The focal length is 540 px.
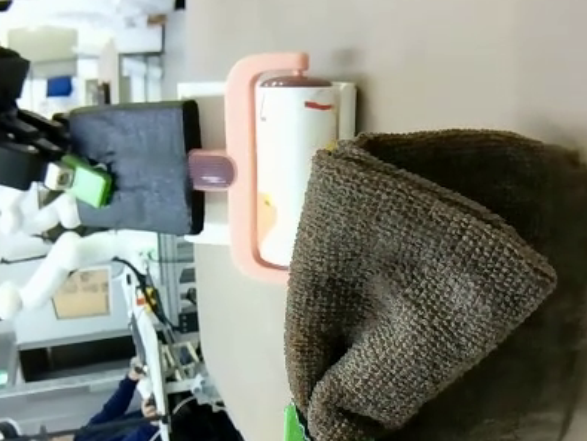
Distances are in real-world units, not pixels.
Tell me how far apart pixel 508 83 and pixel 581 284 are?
9.4 centimetres

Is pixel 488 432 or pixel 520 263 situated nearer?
pixel 520 263

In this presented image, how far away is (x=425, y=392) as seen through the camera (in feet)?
0.368

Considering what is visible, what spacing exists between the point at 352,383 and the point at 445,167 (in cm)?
5.9

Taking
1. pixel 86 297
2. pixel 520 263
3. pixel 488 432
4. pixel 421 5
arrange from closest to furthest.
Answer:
1. pixel 520 263
2. pixel 488 432
3. pixel 421 5
4. pixel 86 297

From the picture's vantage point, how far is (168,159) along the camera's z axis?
1.024ft

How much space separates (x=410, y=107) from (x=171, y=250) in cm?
196.1

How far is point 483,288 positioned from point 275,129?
215mm

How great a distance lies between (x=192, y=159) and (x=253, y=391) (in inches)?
16.72

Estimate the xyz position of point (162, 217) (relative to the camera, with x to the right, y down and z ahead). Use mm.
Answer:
(-78, -3, 318)

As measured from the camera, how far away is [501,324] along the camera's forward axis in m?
0.107

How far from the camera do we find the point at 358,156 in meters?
0.119

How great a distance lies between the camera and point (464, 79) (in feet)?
0.815

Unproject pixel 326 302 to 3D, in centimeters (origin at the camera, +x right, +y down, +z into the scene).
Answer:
(0.7, 1.8, 12.0)

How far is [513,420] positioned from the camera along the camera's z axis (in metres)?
0.160

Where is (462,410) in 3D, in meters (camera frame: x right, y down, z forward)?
(0.050, 0.055, 0.147)

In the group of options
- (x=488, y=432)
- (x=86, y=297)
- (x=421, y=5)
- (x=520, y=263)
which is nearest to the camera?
(x=520, y=263)

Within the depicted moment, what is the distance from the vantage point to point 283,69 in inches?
12.07

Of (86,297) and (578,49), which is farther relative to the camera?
(86,297)

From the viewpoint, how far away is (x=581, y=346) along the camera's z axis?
180 mm

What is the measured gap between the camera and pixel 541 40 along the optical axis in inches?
7.59

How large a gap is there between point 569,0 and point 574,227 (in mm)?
86

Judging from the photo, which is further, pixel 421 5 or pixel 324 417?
pixel 421 5
